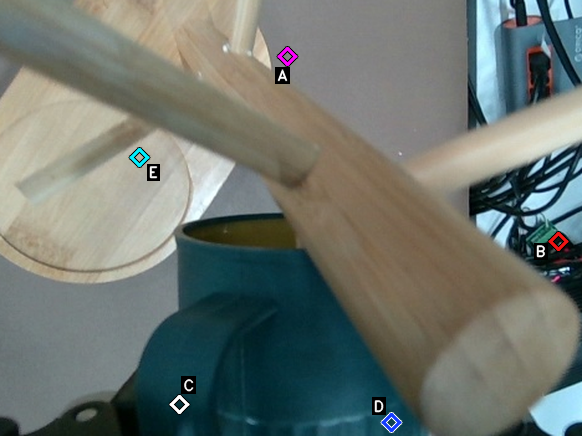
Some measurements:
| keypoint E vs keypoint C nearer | keypoint C |
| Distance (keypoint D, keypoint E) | 10 inches |
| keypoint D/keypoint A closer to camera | keypoint D |
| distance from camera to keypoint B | 19 inches |
